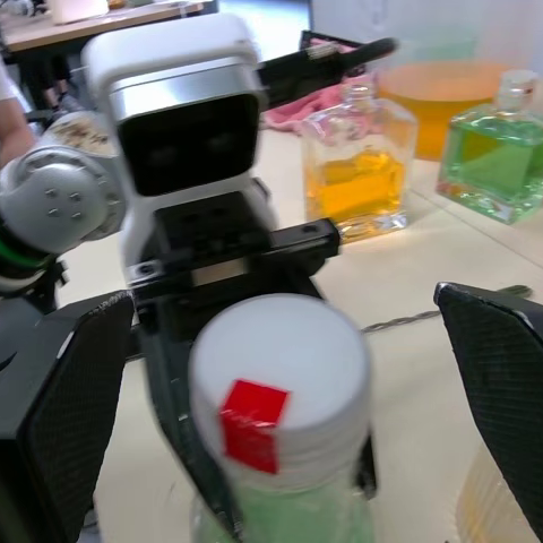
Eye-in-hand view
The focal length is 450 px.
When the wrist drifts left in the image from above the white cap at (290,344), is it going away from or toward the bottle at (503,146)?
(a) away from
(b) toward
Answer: a
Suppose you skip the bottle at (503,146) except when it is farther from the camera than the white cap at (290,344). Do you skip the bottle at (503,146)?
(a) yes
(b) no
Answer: b
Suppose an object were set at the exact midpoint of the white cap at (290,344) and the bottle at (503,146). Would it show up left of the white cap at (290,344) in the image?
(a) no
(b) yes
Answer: a
